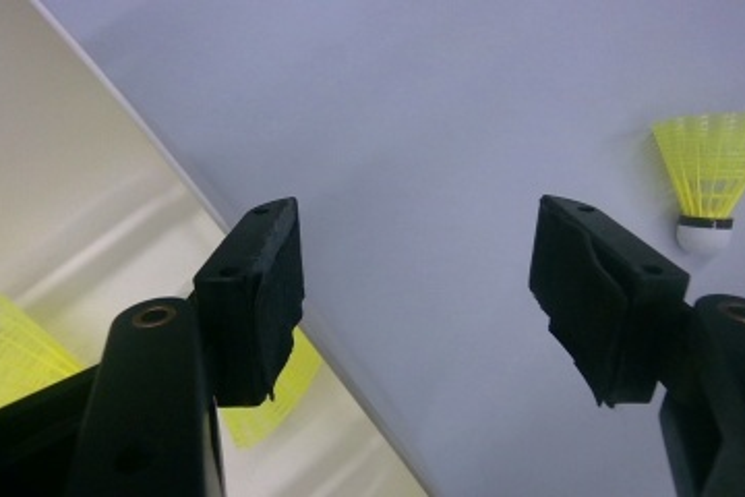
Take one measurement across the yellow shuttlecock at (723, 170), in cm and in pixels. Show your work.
Real span ≈ 7.5 cm
Opposite edges: (720, 113), (727, 244)
Apparent span = √((727 - 720)² + (244 - 113)²) = 131 px
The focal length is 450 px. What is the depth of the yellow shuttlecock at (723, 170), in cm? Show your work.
Depth = focal length × real span / apparent span = 450 × 7.5 / 131 = 25.8 cm
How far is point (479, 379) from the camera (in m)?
0.262
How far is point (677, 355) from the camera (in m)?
0.075
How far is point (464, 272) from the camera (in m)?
0.270
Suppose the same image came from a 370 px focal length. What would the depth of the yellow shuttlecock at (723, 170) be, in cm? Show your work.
Depth = focal length × real span / apparent span = 370 × 7.5 / 131 = 21.2 cm
